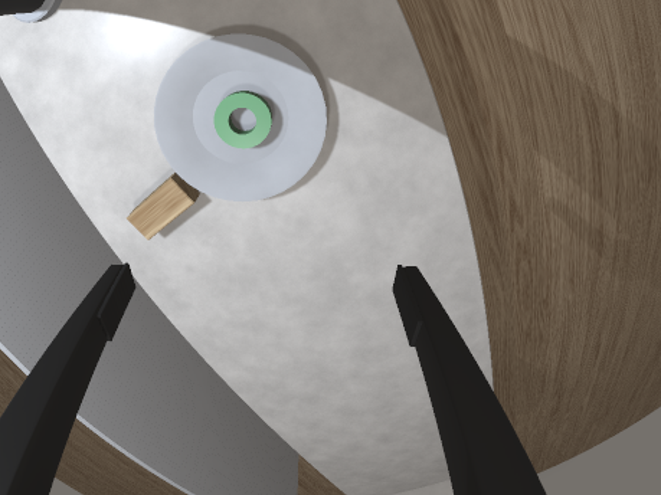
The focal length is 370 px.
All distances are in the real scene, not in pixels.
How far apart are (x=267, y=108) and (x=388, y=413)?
26.45 inches

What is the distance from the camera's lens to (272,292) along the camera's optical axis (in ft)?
1.808

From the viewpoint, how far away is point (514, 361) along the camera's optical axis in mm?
1926

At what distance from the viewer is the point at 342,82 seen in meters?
0.395

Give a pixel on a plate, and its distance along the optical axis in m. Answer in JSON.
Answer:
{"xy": [215, 82], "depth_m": 0.378}

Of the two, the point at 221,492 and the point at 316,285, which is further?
the point at 221,492

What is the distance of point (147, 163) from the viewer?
426 millimetres

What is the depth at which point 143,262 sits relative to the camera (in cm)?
50.7

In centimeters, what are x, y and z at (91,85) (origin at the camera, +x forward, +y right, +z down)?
(36.0, -29.3, -20.5)

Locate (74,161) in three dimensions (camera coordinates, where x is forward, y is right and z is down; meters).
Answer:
(0.411, -0.349, -0.119)

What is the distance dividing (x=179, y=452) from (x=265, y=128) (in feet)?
2.548

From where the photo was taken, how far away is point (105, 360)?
2.127ft

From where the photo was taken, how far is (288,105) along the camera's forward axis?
40.0cm

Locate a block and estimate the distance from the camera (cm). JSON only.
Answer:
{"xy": [163, 206], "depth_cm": 42.8}

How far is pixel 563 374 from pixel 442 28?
7.418 ft

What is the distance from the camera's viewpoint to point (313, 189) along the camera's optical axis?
0.465 m

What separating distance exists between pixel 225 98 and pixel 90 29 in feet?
0.667

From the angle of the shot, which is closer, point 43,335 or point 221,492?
point 43,335
